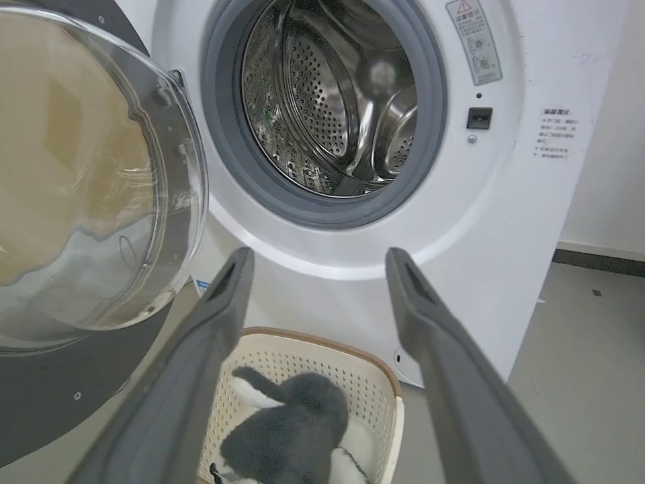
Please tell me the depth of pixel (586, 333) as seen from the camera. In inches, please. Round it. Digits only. 27
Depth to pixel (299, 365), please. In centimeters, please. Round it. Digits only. 56
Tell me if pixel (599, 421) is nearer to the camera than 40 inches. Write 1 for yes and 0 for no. 1
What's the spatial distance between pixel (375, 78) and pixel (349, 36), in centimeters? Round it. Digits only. 10
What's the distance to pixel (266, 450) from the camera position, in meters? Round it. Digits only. 0.41
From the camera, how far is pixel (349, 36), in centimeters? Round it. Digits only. 70
